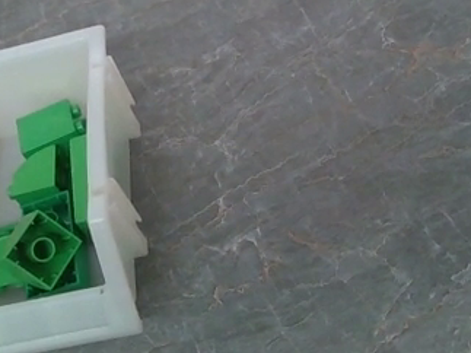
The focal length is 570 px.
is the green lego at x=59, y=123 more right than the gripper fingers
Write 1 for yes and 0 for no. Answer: 0
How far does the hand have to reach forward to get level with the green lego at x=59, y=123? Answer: 26.8 centimeters.
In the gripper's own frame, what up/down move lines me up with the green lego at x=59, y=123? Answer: 11.1 centimeters down.
